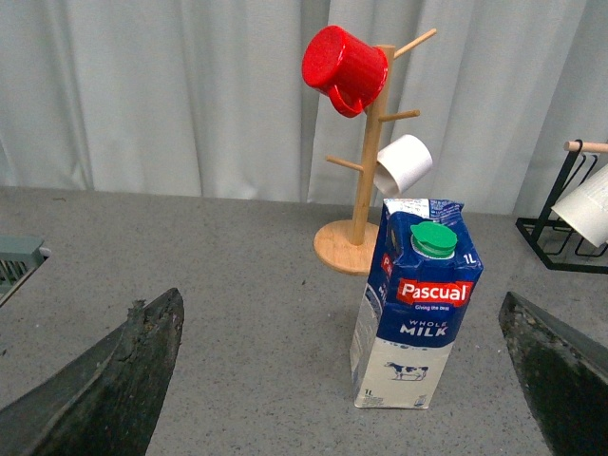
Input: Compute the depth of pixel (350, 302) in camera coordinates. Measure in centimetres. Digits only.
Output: 50
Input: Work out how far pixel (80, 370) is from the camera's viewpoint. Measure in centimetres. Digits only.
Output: 7
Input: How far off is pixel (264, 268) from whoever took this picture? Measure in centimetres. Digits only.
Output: 54
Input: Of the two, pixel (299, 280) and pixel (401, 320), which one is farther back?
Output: pixel (299, 280)
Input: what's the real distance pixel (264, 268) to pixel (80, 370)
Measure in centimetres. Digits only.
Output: 48
